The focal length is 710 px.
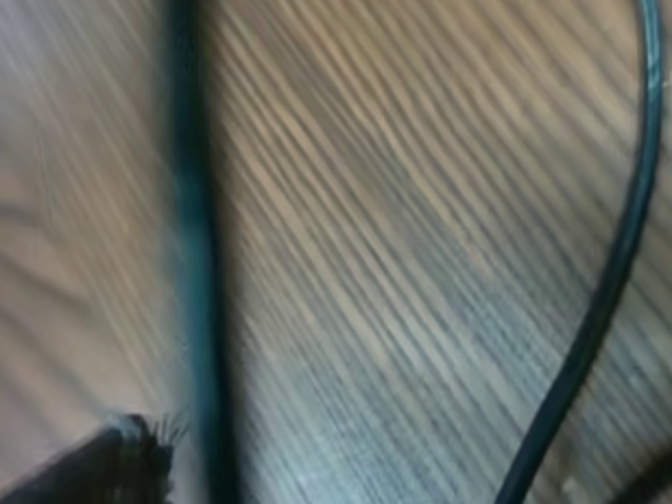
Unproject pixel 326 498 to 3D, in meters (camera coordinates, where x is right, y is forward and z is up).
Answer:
(-0.001, 0.170, -0.057)

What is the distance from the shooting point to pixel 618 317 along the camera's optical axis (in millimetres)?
141

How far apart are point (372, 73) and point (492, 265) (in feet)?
0.184

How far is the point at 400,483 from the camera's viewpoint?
0.532 feet

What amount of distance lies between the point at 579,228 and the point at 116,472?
0.333 ft

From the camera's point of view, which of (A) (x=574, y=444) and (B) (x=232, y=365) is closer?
(A) (x=574, y=444)

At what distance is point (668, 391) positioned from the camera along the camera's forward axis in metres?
0.136

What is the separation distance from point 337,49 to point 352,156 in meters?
0.028

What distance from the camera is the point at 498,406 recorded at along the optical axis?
153 mm

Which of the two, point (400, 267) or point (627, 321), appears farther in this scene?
point (400, 267)

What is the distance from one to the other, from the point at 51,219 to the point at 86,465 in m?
0.148

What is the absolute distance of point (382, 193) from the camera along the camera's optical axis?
168 millimetres

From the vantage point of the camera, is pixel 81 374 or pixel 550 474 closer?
pixel 550 474

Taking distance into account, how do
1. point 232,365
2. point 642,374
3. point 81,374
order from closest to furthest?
point 642,374 < point 232,365 < point 81,374

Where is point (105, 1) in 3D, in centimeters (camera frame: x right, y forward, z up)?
(-6.6, 21.3, 7.3)

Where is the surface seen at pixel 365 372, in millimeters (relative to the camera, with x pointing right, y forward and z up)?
(7, 168, -28)

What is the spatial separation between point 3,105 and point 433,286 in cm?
14.9

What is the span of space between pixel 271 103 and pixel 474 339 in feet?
0.261

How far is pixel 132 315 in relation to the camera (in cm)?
20.0

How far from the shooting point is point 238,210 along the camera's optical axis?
187 millimetres

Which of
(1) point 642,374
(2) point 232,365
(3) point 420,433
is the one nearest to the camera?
(1) point 642,374

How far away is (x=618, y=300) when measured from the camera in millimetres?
142

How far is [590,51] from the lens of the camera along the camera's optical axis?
0.147 m
